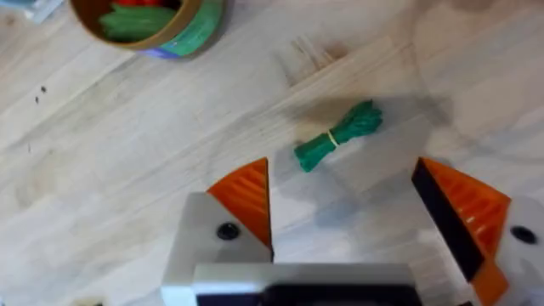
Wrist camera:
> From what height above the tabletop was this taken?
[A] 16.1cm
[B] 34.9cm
B
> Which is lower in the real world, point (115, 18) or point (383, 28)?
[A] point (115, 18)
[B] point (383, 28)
B
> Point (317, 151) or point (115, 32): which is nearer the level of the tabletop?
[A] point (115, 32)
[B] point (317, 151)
B
